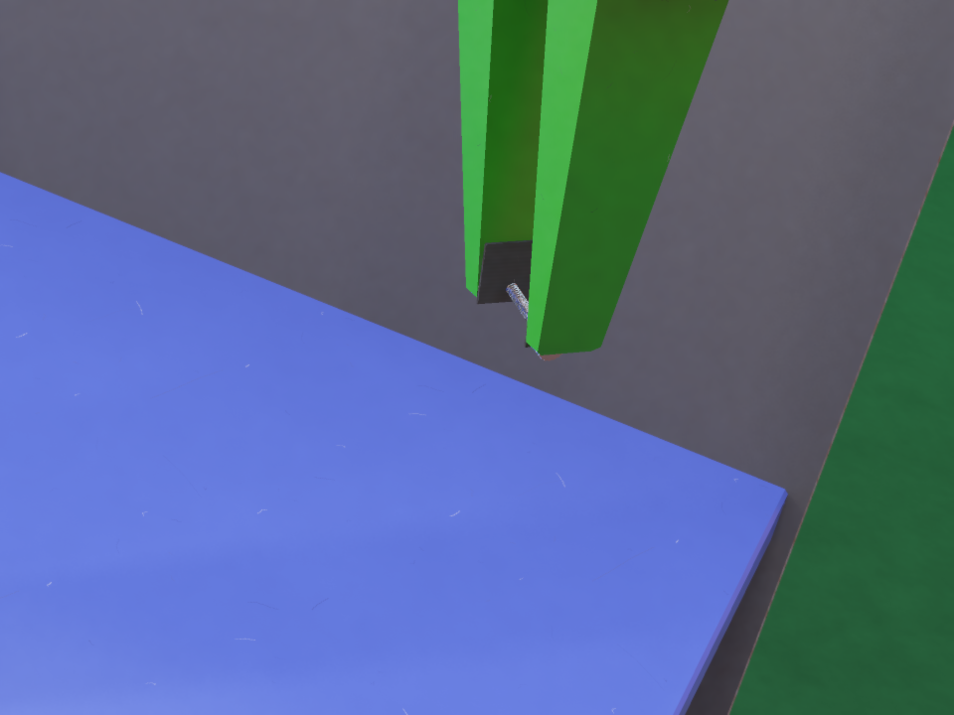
Prompt: I'd like the distance from the camera to the point at column 730, row 420. Measure in m.
Response: 1.41 meters

Prompt: The point at column 322, row 138 is how far from the camera in m?
Response: 1.42 meters

Prompt: Tell me how far into the scene the point at column 256, row 100 sits, measured from the camera. Measure in m.
Response: 1.42 meters

Prompt: please estimate depth for the point at column 811, row 382
Measure in m.
Response: 1.39 meters

Prompt: Q: distance between the point at column 682, row 540 and the point at column 308, row 150 in m?
Response: 0.25 meters

Prompt: How far does the point at column 663, row 276 lie from the point of view of this shot in m?
Response: 1.39 meters

Prompt: Please give distance of the point at column 663, row 276 from the point at column 811, row 382. Measure in m.
Response: 0.08 meters

Prompt: Along the viewing direction, how far away is the point at column 682, row 540 in m?
Response: 1.36 meters

